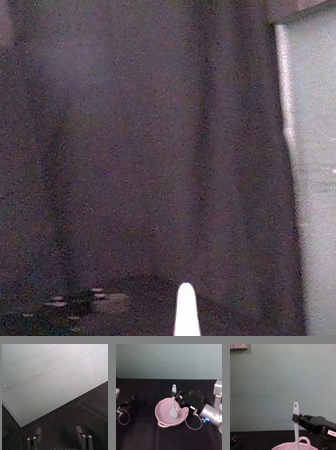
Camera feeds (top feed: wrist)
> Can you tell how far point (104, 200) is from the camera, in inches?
33.3 in
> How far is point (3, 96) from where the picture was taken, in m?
0.763 m
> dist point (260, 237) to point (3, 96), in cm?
55.9 cm
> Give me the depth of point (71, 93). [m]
0.807 m
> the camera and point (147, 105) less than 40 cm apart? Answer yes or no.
No
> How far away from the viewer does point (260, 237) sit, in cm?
90.8 cm
